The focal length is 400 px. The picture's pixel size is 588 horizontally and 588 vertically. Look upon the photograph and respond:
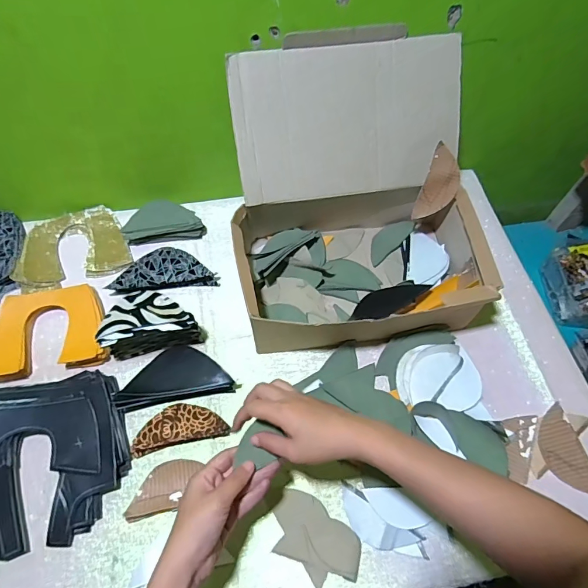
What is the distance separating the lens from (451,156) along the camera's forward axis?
57.9 cm

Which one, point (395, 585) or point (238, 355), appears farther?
point (238, 355)

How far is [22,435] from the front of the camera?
501 mm

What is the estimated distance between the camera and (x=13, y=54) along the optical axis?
0.506 m

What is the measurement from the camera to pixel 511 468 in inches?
19.64

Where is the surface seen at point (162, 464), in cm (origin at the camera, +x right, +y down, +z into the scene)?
(-15.9, 20.8, 48.9)

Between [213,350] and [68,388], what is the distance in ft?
0.619

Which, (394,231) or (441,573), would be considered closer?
(441,573)

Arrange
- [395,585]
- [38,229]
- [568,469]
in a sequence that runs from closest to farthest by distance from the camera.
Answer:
[395,585]
[568,469]
[38,229]

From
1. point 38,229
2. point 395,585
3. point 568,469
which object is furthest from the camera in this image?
point 38,229

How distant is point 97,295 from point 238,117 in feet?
1.084

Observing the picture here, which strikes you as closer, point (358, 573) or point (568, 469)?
point (358, 573)

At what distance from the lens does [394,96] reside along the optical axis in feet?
1.806

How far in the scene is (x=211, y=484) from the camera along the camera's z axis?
0.394 meters

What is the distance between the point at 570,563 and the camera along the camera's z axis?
0.291 m

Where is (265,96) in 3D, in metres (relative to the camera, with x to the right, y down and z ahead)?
(-0.037, -0.261, 0.533)

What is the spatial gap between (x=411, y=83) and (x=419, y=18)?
73 millimetres

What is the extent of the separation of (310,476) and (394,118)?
19.27 inches

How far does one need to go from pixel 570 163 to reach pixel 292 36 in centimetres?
60.0

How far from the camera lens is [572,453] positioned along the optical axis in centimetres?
49.8

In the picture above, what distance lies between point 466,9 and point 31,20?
0.539 meters

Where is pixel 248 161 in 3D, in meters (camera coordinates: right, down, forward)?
(-0.063, -0.181, 0.550)

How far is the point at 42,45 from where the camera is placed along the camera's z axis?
511mm
